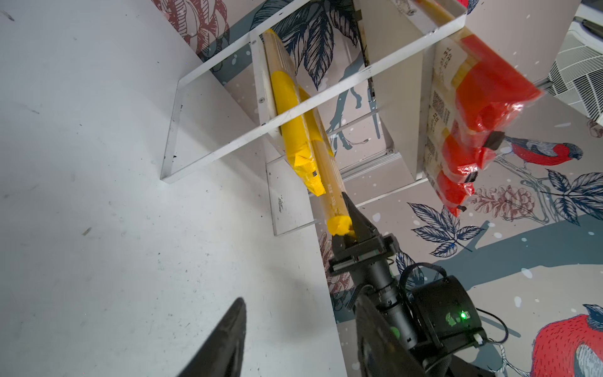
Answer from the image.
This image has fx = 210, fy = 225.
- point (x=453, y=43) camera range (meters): 0.183
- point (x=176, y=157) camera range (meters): 0.309
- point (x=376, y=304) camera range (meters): 0.279
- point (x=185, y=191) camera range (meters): 0.301
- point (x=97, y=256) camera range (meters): 0.185
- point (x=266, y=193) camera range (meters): 0.547
